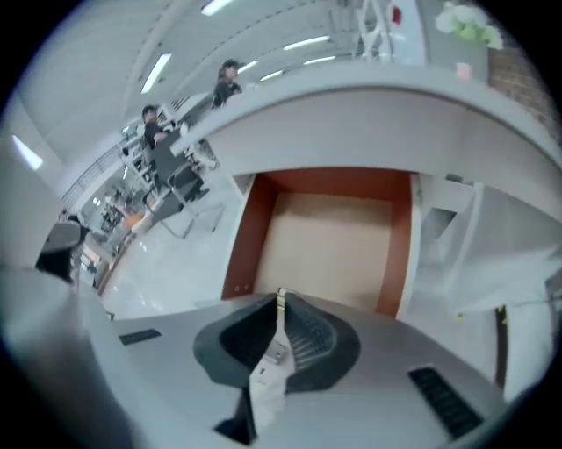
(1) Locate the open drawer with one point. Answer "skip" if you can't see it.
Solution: (328, 237)
